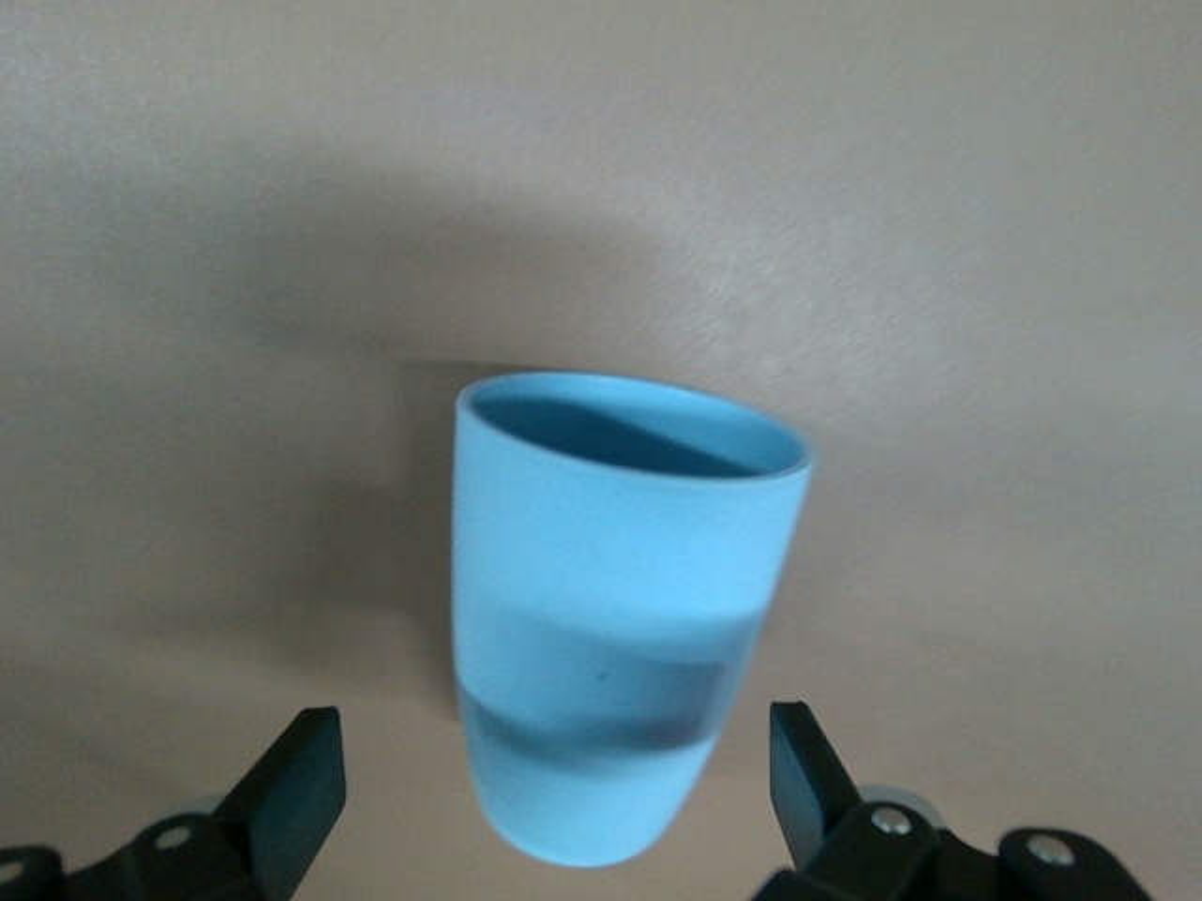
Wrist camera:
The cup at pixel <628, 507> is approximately 7 centimetres in width.
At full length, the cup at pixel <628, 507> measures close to 12 centimetres.
